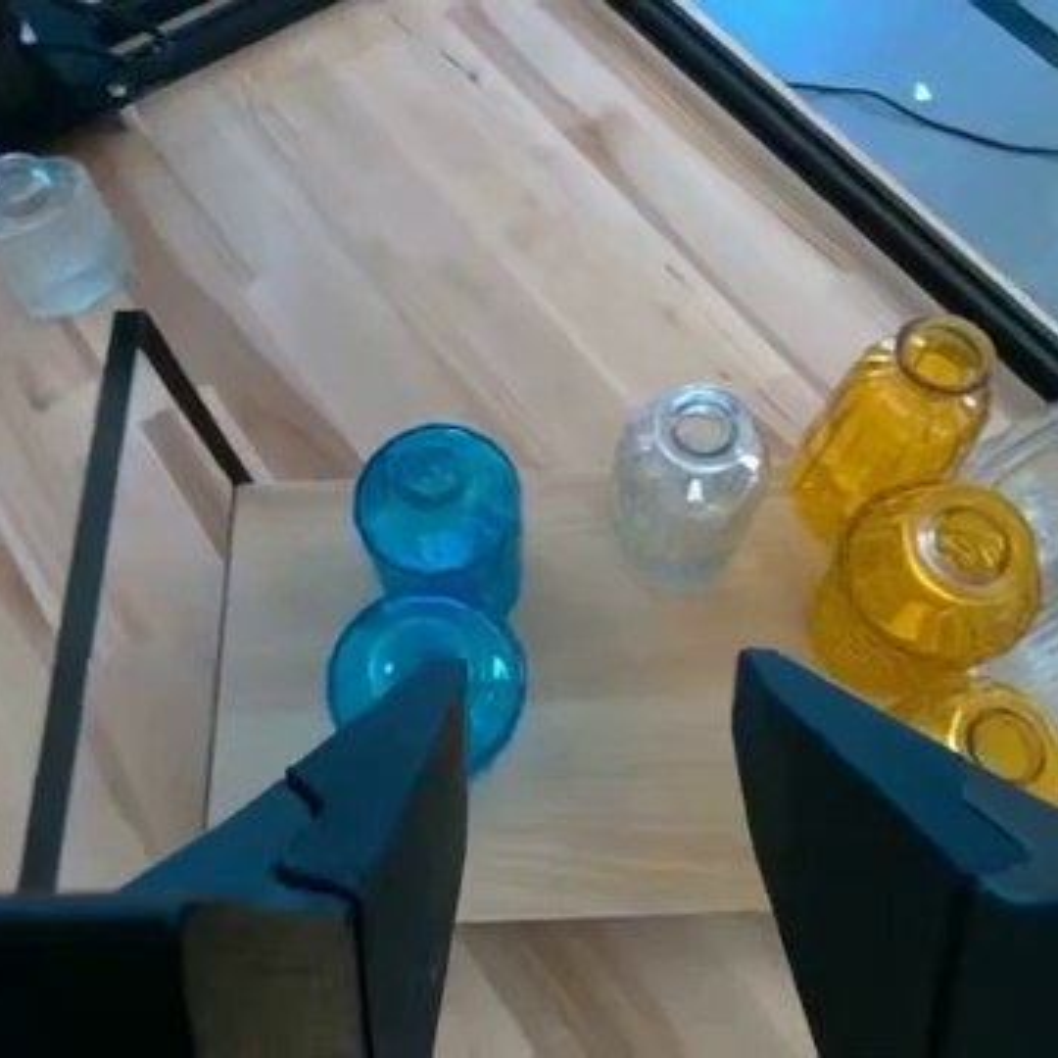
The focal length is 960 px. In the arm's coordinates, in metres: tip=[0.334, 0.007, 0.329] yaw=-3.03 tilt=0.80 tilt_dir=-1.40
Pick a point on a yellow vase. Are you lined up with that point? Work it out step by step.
Yellow vase: pixel (891, 436)
Going straight down, the gripper lands at: (591, 893)
Gap right in the image: about 0.120 m
Gap up in the image: about 0.160 m
Image right, in the arm's axes = (cos(yaw), sin(yaw)) = (cos(-3.03), sin(-3.03)) = (-0.994, -0.111)
Image up, in the arm's axes = (-sin(yaw), cos(yaw)) = (0.111, -0.994)
Move = gap right * image right + gap up * image up = 0.120 * (-0.994, -0.111) + 0.160 * (0.111, -0.994) = (-0.102, -0.172) m
Target = tip + move = (0.334, 0.007) + (-0.102, -0.172) = (0.232, -0.165) m
Length of the move = sqrt((-0.102)^2 + (-0.172)^2) = 0.200 m
Lined up (within 0.02 m)? 0.200 >= 0.02, so no
